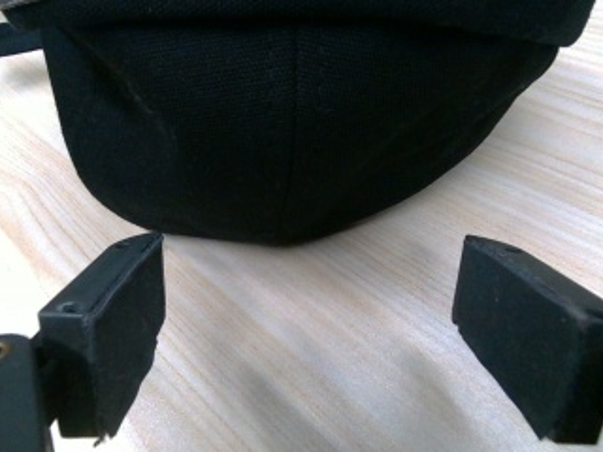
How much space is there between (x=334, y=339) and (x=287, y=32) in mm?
84

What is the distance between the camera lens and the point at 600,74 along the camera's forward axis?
0.189 metres

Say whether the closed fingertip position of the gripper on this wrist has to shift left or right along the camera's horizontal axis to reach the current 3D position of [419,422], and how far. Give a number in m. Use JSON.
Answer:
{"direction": "right", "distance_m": 0.031}

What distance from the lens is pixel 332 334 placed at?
12.4 cm

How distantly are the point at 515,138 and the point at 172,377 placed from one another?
155 millimetres

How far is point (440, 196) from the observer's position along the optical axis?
15.3 cm

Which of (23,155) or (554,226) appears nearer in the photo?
(554,226)

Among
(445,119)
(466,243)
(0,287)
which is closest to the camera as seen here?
(466,243)

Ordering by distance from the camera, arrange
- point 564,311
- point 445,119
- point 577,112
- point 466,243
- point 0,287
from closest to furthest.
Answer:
point 564,311 → point 466,243 → point 445,119 → point 0,287 → point 577,112

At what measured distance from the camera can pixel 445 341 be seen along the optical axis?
12.1cm

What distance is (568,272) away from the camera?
13.4 cm

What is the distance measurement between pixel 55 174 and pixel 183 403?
0.399 ft

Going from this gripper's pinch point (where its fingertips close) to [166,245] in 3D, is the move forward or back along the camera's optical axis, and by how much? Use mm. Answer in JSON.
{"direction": "forward", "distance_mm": 34}

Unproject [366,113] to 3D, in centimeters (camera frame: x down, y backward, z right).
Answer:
(-2.7, -10.1, 1.5)

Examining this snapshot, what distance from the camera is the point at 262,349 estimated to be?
12.3 cm

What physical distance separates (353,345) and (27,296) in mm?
114

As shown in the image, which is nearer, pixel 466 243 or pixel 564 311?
pixel 564 311

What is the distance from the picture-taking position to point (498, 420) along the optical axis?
108mm

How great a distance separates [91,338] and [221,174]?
0.060m

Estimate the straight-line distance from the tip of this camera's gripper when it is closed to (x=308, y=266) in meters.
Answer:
0.027

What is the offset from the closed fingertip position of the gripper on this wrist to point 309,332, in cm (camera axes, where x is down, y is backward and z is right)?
(2.6, -1.2, 0.3)

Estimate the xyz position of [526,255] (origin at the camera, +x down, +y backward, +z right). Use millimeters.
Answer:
(6, -86, 45)

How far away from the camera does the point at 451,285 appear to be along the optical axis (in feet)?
0.433

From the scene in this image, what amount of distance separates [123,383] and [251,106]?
0.064 metres

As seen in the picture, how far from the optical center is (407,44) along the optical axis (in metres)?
0.094

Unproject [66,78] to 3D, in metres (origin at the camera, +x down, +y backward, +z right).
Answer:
(-0.044, -0.115, -0.069)

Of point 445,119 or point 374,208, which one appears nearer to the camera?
point 445,119
